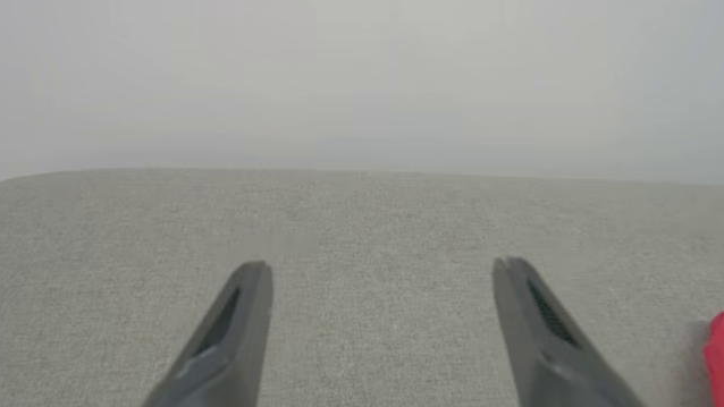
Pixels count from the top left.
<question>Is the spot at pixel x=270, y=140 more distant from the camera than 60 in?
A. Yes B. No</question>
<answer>B.</answer>
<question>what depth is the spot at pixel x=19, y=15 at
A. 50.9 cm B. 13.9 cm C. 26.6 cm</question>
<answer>A.</answer>
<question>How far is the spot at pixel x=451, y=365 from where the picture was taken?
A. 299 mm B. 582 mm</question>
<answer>A.</answer>
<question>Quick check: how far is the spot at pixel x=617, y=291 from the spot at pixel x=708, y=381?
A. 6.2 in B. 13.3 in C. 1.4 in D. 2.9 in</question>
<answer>D.</answer>
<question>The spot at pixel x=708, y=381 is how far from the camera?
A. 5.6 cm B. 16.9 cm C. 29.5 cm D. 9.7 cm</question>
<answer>C.</answer>
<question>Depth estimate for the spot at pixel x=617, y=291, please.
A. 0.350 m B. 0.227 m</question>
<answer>A.</answer>
